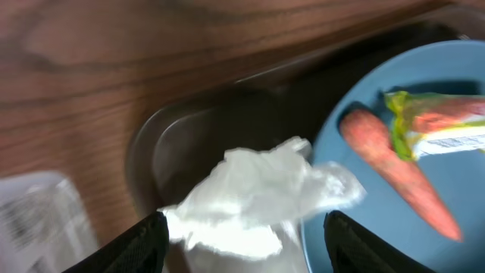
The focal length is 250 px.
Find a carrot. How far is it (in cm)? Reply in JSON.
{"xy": [364, 132], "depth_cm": 16.3}
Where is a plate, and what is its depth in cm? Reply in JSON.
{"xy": [440, 67], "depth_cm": 16.8}
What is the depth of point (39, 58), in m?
0.172
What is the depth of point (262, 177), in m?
0.134
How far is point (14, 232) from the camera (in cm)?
11.3
